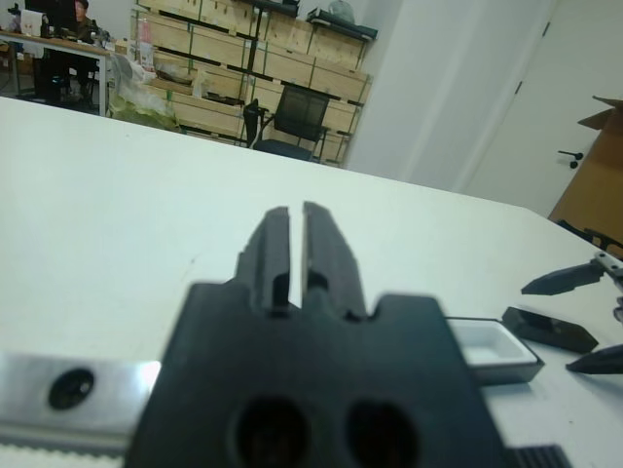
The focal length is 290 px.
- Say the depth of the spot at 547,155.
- ~219.3 cm
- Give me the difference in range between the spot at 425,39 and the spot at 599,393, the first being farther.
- ~229.2 cm
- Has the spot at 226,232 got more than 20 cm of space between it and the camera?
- yep
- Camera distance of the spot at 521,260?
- ~48.4 cm
